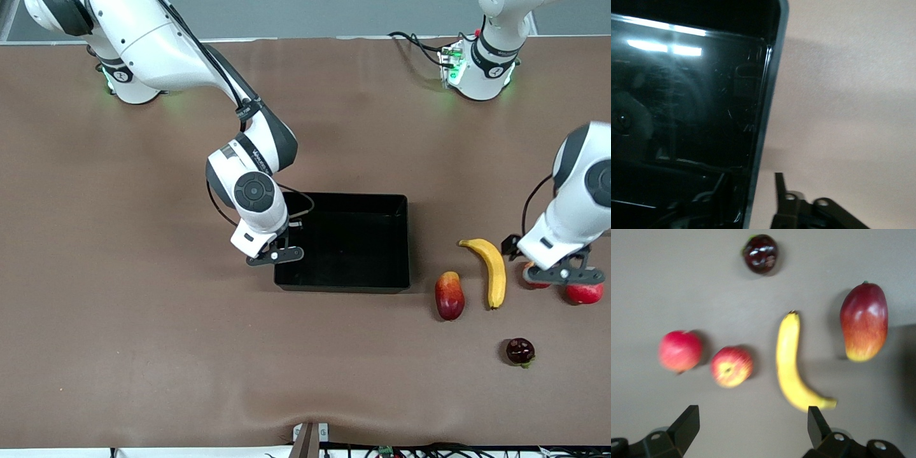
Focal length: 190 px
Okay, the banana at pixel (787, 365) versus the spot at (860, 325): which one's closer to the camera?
the spot at (860, 325)

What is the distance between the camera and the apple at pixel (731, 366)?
0.316 m

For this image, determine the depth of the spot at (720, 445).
0.424 m

